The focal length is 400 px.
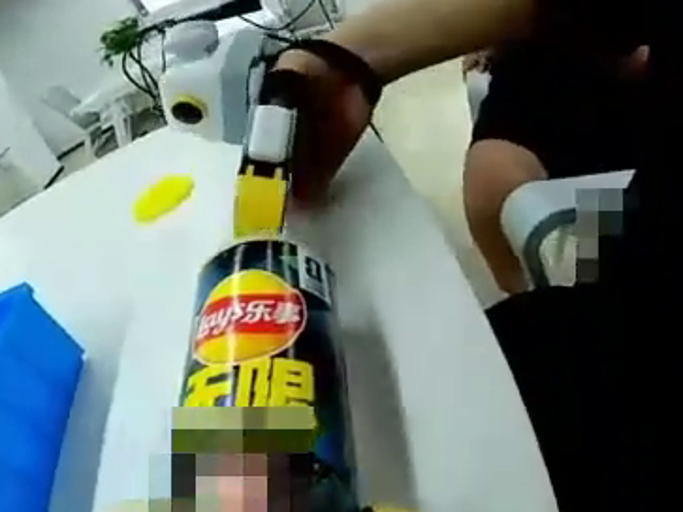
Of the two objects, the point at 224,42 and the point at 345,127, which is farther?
the point at 345,127

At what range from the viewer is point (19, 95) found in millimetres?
3280

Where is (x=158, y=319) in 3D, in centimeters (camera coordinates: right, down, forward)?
(-12.4, 4.1, 24.9)

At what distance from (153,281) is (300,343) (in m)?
0.208

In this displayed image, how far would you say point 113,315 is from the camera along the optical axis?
264 millimetres

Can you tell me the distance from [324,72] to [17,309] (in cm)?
25.3

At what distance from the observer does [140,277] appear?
0.955 ft

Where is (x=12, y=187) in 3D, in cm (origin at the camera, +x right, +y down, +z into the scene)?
(-307.2, -83.1, 281.7)

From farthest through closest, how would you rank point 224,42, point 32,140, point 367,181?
point 32,140, point 367,181, point 224,42

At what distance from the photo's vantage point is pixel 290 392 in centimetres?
10.8

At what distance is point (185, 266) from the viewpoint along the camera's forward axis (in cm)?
28.7

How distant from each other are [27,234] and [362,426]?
58.6 cm

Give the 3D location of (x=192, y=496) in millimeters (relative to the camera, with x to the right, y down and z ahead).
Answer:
(-34, 57, 77)

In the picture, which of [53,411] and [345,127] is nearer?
[53,411]

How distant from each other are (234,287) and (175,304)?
0.144 m

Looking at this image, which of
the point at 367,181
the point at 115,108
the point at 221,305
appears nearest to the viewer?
the point at 221,305

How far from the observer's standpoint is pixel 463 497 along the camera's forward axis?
0.133 meters

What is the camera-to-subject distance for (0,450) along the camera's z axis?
0.127m

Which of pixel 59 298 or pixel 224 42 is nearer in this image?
pixel 224 42

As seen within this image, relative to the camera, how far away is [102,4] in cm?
313.8

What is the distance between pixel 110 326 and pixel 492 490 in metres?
0.270

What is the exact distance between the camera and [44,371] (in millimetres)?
185

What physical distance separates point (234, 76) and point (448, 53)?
186 mm
